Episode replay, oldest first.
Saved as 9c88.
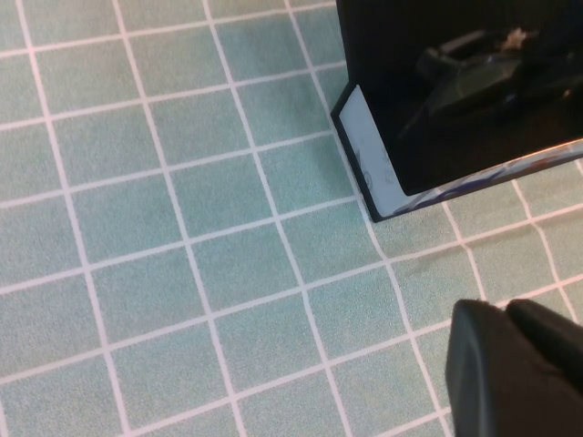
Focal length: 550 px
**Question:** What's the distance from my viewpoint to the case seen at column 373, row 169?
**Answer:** Approximately 284 millimeters.

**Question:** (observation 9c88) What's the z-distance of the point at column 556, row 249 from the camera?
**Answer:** Approximately 315 millimeters.

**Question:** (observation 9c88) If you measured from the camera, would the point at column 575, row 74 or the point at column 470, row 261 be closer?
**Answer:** The point at column 575, row 74.

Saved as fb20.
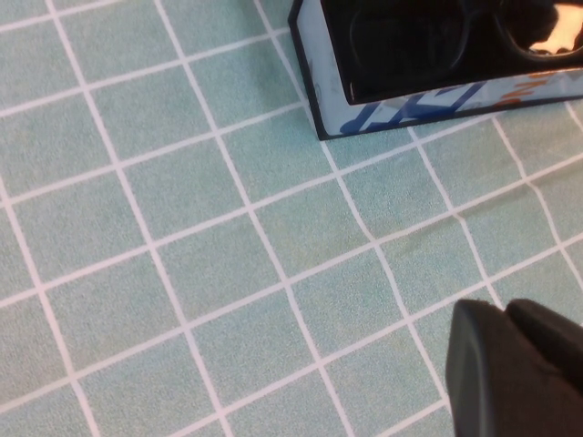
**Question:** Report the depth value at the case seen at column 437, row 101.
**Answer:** Approximately 265 millimeters.

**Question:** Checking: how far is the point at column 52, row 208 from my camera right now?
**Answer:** Approximately 239 millimeters.

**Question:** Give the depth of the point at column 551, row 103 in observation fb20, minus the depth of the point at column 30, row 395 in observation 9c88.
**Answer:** 68 millimeters.

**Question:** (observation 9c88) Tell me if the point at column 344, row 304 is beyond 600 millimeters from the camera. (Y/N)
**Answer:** N.

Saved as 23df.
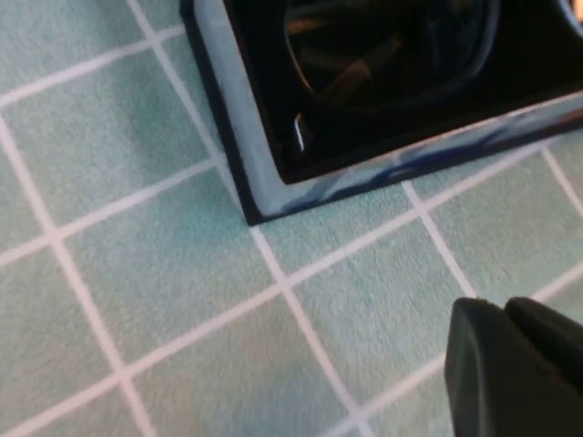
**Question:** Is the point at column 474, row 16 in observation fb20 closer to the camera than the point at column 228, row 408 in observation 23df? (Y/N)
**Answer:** N.

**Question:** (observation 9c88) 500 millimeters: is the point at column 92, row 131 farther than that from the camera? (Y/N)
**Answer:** N.

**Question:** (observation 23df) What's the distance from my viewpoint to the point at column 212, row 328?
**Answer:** Approximately 146 millimeters.

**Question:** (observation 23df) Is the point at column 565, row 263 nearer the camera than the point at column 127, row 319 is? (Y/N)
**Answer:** N.

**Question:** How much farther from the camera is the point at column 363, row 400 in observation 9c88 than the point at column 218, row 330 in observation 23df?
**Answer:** 122 millimeters.

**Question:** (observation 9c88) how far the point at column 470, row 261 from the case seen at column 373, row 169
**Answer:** Approximately 75 millimeters.

